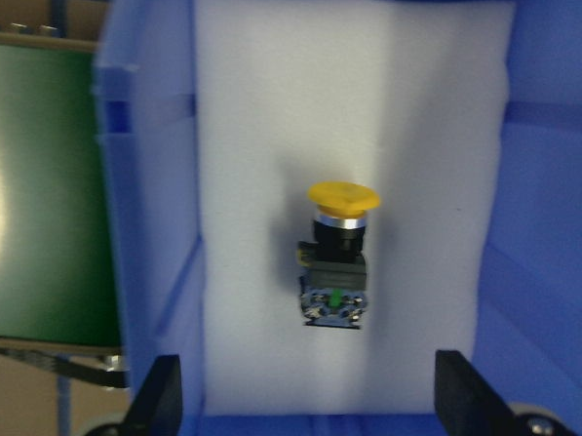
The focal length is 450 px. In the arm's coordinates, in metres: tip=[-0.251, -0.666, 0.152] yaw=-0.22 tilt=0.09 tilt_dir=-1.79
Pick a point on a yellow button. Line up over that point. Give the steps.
Yellow button: at (340, 199)
Spot straight below the gripper: (290, 251)
Gap right in the picture ~ 0.028 m
Gap up in the picture ~ 0.040 m
Picture right, in the arm's axes = (cos(yaw), sin(yaw)) = (cos(-0.22), sin(-0.22)) = (0.976, -0.218)
Picture up, in the arm's axes = (-sin(yaw), cos(yaw)) = (0.218, 0.976)
Move = gap right * picture right + gap up * picture up = 0.028 * (0.976, -0.218) + 0.040 * (0.218, 0.976) = (0.036, 0.033) m
Goal = tip + move = (-0.251, -0.666) + (0.036, 0.033) = (-0.215, -0.633) m
Length of the move = sqrt(0.036**2 + 0.033**2) = 0.049 m
Lined up already (within 0.02 m)? 0.049 >= 0.02, so no
